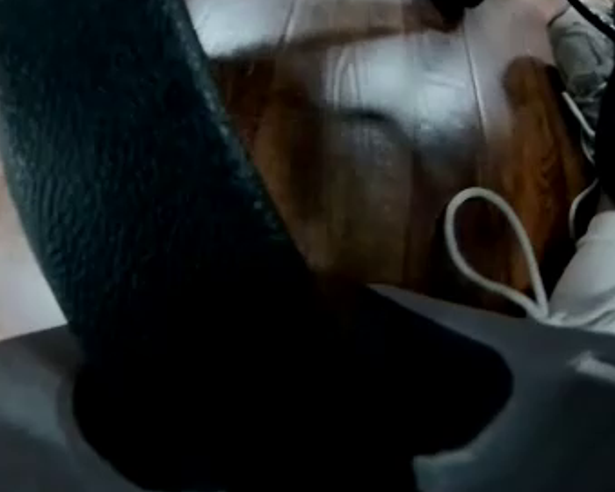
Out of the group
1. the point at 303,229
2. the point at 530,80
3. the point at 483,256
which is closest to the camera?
the point at 303,229

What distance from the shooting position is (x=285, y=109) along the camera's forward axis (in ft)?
0.50

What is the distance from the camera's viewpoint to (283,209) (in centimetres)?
15.0

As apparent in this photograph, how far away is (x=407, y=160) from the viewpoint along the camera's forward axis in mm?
166

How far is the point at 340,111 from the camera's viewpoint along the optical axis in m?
0.16

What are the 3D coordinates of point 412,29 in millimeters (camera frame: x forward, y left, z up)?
(178, -96, 179)

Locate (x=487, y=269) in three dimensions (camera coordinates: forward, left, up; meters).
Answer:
(0.171, -0.118, -0.021)

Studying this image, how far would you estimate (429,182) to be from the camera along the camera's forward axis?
0.17 meters

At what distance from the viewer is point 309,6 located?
0.16 metres

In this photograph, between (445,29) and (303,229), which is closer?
(303,229)

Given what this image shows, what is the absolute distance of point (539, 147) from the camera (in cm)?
19.3

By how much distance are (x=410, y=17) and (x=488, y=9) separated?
5.35 inches

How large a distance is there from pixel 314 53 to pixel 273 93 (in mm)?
48

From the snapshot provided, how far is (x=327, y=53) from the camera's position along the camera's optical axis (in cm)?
16.1

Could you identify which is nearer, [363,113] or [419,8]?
[363,113]

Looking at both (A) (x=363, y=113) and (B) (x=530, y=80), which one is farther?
(B) (x=530, y=80)

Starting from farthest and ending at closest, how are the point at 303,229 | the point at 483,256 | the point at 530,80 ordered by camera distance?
1. the point at 530,80
2. the point at 483,256
3. the point at 303,229

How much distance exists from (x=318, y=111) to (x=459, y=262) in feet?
0.41

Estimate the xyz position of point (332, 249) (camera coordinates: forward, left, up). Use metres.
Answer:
(0.153, -0.014, -0.002)

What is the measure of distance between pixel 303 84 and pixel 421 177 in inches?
3.90

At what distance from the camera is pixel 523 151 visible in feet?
0.62

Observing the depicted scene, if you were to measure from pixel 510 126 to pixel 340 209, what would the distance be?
0.17 m

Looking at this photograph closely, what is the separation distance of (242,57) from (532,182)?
0.810 ft
